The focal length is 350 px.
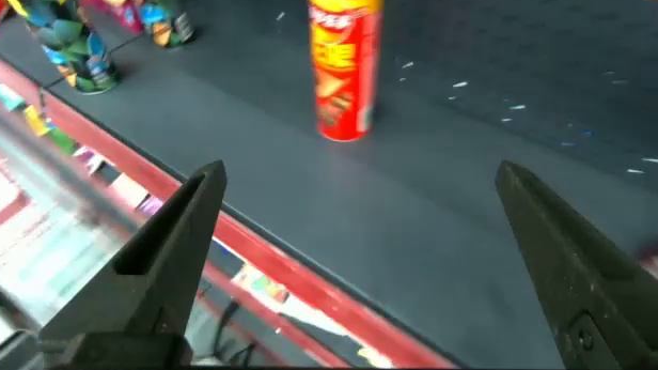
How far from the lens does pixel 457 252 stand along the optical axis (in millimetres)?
353

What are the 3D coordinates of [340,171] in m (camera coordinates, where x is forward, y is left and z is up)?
(0.413, -0.014, 0.016)

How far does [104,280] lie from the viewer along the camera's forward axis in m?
0.08

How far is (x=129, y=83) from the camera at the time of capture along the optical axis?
0.52m

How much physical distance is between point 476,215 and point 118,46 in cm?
59.9

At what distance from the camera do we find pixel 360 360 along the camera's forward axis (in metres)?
0.69

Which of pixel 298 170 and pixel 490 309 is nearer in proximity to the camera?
pixel 490 309

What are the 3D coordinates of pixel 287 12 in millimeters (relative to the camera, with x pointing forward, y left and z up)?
(549, 63, 269)

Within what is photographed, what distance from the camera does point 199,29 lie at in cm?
60.0

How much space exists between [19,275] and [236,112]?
1347mm

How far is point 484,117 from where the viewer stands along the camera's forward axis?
46.2 cm

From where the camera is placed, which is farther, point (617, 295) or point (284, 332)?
point (284, 332)

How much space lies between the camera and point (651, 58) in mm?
325

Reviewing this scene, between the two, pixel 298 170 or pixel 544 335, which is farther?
pixel 298 170

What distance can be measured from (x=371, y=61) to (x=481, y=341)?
11.00 inches

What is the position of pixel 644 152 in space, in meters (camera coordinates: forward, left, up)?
(0.379, -0.345, 0.036)

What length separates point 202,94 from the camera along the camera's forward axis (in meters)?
0.50

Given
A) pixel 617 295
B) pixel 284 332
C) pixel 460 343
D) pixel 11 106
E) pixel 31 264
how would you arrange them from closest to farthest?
pixel 617 295
pixel 460 343
pixel 284 332
pixel 11 106
pixel 31 264

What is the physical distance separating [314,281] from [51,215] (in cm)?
149.1

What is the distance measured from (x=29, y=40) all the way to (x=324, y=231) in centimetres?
61.6

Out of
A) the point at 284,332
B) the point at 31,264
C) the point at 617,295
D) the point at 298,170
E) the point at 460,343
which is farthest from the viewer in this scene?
the point at 31,264

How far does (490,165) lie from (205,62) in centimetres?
43.7

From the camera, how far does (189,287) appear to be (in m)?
0.10
